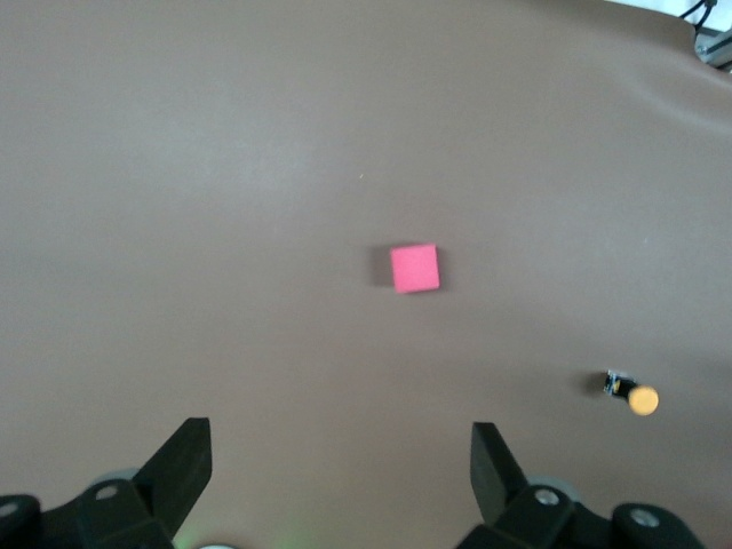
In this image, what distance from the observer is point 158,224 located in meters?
0.662

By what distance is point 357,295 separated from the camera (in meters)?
0.670

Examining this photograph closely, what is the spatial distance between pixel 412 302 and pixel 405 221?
122 millimetres

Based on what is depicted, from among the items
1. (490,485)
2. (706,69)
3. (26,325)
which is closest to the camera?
(490,485)

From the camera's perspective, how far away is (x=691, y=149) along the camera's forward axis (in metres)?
0.639

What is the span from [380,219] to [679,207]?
1.455ft

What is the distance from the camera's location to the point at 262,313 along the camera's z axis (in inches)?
26.59

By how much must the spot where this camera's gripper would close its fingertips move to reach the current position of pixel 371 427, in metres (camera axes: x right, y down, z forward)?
(0.013, 0.169, 0.530)

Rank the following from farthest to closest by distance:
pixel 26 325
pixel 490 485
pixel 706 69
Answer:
pixel 26 325 > pixel 706 69 > pixel 490 485

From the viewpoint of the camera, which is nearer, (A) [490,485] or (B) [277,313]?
(A) [490,485]

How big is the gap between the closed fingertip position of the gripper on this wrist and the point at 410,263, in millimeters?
453

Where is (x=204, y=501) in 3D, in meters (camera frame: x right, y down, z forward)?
(-0.269, 0.361, 0.714)

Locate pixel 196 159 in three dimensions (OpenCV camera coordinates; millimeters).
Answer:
(-255, -177, 650)

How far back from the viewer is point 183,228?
66.2cm

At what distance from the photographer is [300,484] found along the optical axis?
0.707m

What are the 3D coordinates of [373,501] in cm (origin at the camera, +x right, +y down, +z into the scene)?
(0.6, 35.7, 70.9)

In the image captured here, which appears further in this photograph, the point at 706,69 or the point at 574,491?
the point at 574,491

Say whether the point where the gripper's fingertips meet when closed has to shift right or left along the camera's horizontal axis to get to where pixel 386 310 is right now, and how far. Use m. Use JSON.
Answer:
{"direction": "right", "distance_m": 0.035}

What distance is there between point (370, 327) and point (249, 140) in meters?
0.329

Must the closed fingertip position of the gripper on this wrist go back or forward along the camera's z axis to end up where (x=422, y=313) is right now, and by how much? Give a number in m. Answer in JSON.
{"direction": "forward", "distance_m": 0.508}

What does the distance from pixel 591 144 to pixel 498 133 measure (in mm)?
138

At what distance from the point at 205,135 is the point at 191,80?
7.9 centimetres

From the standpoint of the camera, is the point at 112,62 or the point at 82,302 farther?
the point at 82,302

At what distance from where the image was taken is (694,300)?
0.665m

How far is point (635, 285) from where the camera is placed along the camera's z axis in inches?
26.13

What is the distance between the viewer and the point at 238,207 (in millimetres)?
657

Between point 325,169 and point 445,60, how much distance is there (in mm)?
232
